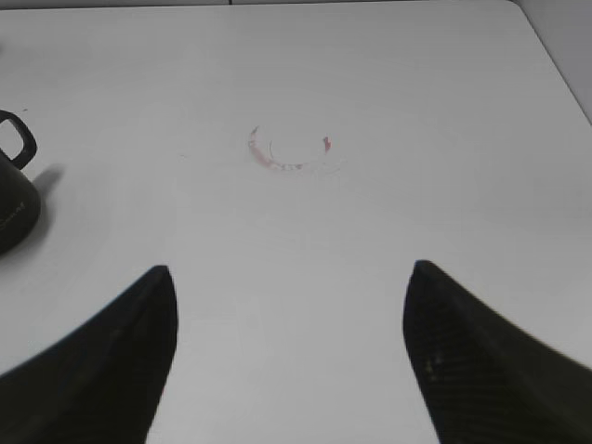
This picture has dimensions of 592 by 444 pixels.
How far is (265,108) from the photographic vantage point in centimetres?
48.6

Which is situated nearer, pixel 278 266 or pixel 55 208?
pixel 278 266

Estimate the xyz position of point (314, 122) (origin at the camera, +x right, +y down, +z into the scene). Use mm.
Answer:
(19, -104, 471)

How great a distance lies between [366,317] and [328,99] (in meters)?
0.252

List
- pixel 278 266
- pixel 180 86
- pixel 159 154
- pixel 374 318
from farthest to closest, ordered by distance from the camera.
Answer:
pixel 180 86 > pixel 159 154 > pixel 278 266 > pixel 374 318

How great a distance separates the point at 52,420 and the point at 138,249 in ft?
1.108

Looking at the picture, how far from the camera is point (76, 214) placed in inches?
16.03

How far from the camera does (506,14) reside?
0.582 metres

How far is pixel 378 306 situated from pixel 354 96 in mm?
249

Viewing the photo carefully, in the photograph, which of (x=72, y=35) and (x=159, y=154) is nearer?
(x=159, y=154)

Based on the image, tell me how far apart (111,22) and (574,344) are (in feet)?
2.022

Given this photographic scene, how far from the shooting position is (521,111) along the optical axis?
0.472 metres

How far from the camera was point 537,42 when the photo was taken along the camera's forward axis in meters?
0.544

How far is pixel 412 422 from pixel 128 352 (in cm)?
26.0

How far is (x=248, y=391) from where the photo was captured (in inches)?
12.43

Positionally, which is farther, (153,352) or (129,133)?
(129,133)

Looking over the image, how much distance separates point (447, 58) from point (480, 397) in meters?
0.521

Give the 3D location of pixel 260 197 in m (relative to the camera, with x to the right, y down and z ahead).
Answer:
(-0.032, -0.023, 0.414)

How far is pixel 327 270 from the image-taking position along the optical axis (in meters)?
0.368

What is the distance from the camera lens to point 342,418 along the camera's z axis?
0.999ft

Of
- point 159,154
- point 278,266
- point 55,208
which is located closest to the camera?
point 278,266

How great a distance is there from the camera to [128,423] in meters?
0.090

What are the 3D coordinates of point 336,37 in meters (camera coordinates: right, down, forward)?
(0.051, -0.229, 0.561)
